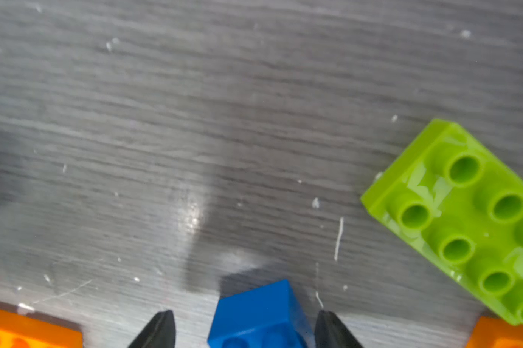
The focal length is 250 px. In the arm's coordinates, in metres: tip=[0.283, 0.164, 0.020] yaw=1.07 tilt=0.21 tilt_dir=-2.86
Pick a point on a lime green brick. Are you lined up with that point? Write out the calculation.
Lime green brick: at (485, 221)
Where the gripper would land: (256, 323)
Error right in the picture ≈ 0.065 m
Error up in the picture ≈ 0.044 m
Picture right, in the arm's axes = (cos(yaw), sin(yaw)) = (cos(1.07), sin(1.07)) = (0.480, 0.877)
Picture up, in the arm's axes = (-sin(yaw), cos(yaw)) = (-0.877, 0.480)
Move = error right × picture right + error up × picture up = 0.065 × (0.480, 0.877) + 0.044 × (-0.877, 0.480) = (-0.007, 0.078) m
Goal = tip + move = (0.283, 0.164) + (-0.007, 0.078) = (0.276, 0.242) m
Length of the move = √((-0.007)² + 0.078²) = 0.078 m
Lined up (within 0.02 m)? 0.078 ≥ 0.02, so no
